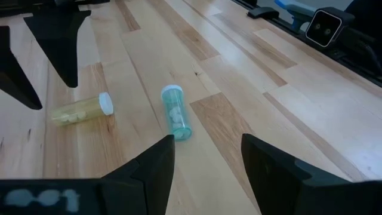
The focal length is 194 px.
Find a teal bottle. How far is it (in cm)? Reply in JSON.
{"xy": [176, 119], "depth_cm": 20.7}
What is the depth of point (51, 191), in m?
0.035
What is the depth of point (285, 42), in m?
0.325
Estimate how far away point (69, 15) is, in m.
0.178
